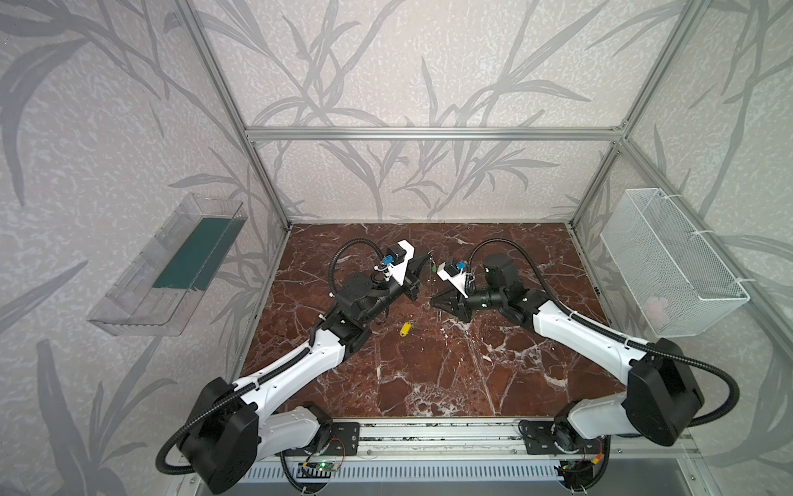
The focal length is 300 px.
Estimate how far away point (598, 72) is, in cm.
85.3
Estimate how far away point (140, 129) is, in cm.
62.6
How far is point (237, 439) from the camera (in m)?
0.393
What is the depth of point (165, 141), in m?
0.688
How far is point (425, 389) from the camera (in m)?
0.834
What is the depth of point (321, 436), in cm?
64.9
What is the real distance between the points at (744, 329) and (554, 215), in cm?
71.7
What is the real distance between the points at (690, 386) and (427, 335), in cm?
61.5
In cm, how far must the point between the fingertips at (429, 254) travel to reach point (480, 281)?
13.2
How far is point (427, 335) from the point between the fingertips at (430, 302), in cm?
21.0
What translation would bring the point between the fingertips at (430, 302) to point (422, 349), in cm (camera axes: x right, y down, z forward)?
-2.0, 16.5, 13.8
